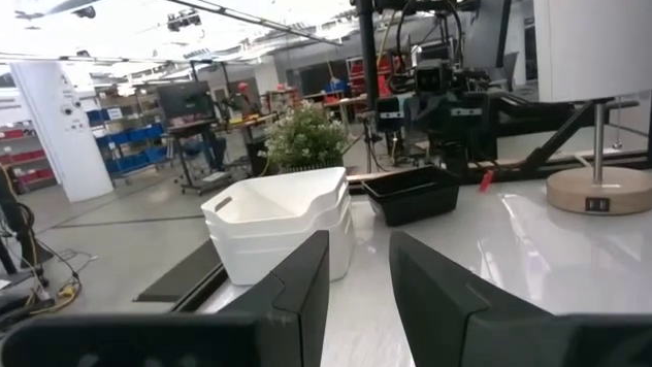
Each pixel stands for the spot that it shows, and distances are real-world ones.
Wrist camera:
The segment joining point 56,153 and point 194,198 has a length of 1.91 metres.
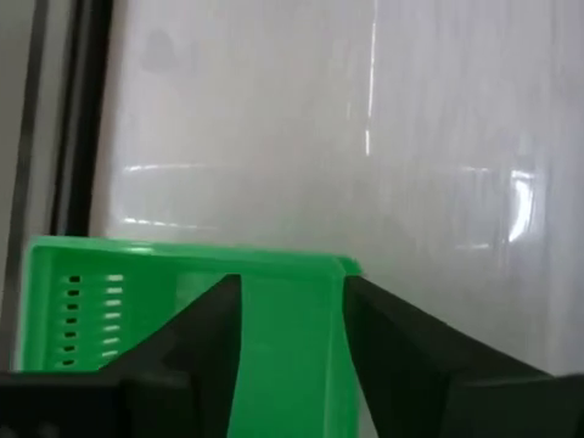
The segment joining point 388,240 and point 293,359 has a length of 0.08 metres.
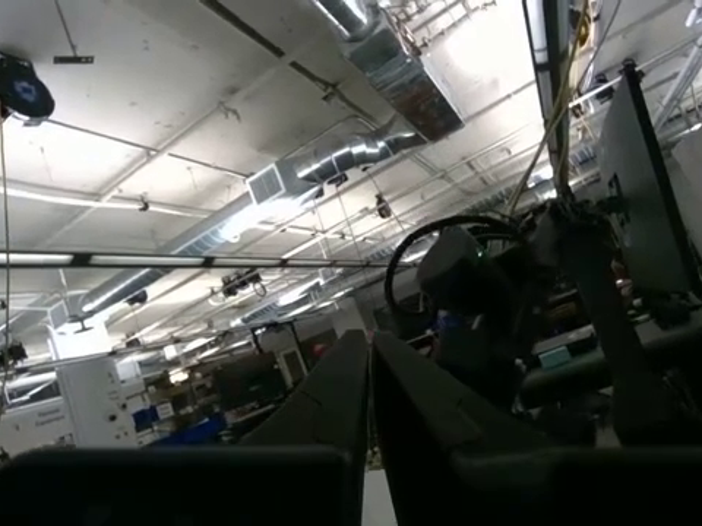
The segment joining point 221,184 and point 262,35 has a length of 1.60 metres.
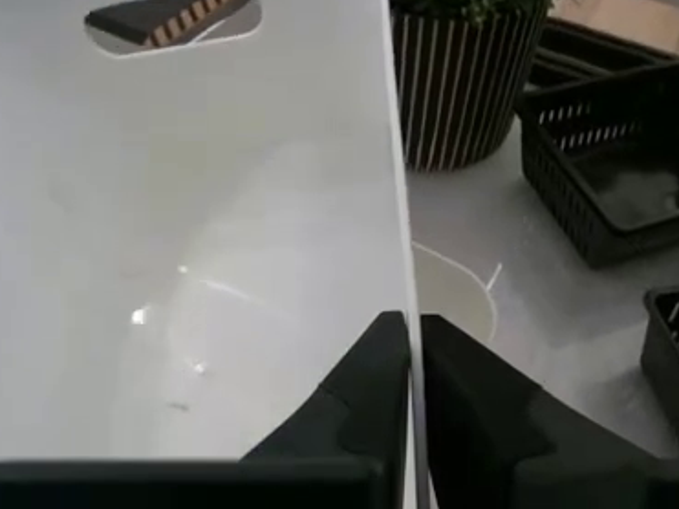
The segment joining point 216,233 and point 588,37 has a length of 0.39 metres.
